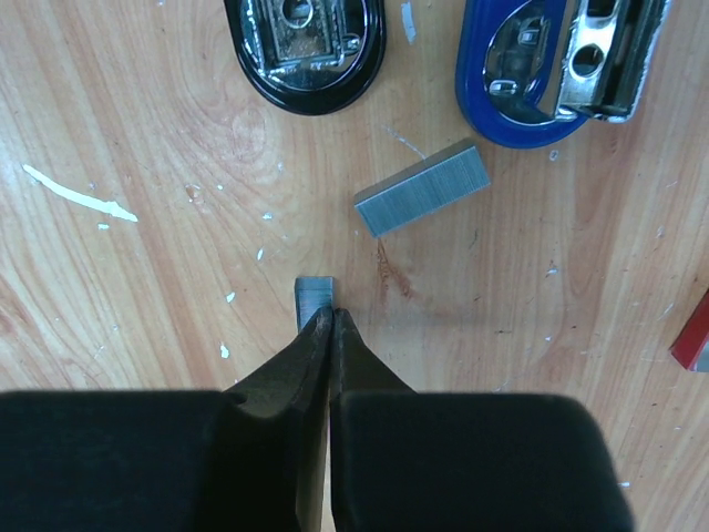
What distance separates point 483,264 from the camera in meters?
0.140

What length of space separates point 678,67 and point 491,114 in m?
0.050

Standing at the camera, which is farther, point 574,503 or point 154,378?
point 154,378

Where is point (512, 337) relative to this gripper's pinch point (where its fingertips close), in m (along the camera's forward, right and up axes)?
(0.007, 0.065, -0.007)

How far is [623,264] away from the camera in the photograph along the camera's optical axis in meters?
0.139

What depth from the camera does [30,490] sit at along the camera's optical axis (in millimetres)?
29

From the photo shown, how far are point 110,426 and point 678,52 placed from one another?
0.140 metres

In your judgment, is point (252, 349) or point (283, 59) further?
point (252, 349)

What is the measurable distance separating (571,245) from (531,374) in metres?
0.057

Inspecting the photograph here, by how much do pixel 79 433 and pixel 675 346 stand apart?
0.609 feet

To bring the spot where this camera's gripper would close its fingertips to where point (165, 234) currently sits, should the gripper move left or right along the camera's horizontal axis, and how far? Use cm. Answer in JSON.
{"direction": "left", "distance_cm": 5.3}

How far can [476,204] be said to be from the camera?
12.9 cm

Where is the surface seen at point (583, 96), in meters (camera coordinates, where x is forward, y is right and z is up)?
(0.084, 0.046, 0.033)

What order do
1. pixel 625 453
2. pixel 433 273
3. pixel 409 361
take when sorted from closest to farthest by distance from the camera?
1. pixel 433 273
2. pixel 409 361
3. pixel 625 453

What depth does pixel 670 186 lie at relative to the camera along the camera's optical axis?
4.92 inches

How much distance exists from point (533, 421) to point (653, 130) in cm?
11.9

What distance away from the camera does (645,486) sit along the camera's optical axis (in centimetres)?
20.2

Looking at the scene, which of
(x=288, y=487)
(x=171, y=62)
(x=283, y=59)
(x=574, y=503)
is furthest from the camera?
(x=171, y=62)

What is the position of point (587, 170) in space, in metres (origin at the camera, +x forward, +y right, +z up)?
(0.123, 0.068, 0.027)

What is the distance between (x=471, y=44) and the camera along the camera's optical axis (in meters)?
0.100

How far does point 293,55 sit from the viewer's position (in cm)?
8.2

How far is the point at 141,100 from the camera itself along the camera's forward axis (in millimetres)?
116

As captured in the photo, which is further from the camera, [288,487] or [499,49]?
[499,49]

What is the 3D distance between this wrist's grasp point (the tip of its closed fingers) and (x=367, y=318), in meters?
0.013

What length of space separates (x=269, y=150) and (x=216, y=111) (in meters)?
0.017

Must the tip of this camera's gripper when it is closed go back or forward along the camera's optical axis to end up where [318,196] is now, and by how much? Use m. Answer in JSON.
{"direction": "back", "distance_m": 0.020}

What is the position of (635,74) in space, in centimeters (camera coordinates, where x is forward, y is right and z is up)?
(7.9, 5.3, 3.5)
